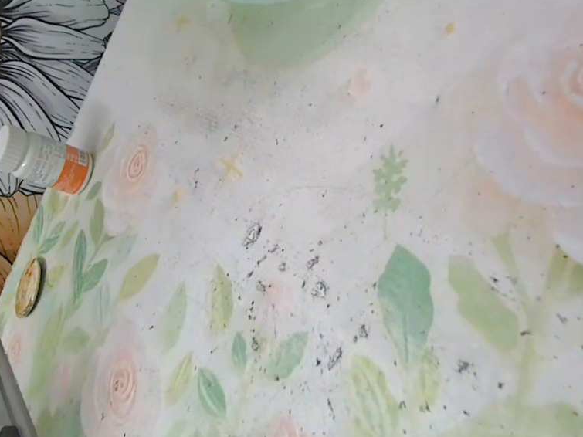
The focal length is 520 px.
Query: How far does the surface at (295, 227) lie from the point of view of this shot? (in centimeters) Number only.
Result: 31.7
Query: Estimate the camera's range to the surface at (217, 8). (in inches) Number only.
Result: 17.5
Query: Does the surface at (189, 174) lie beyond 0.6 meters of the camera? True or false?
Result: False.
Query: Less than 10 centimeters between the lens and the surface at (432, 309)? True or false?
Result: False.
